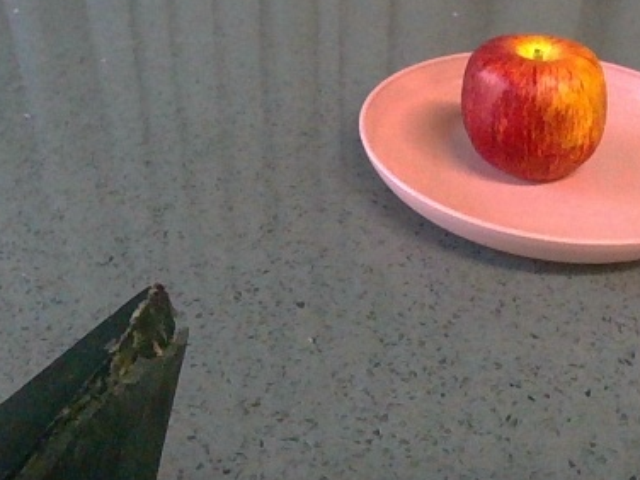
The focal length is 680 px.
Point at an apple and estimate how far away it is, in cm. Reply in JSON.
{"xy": [531, 85], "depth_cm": 31.0}
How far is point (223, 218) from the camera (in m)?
0.32
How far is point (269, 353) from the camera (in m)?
0.24
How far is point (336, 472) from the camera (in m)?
0.20
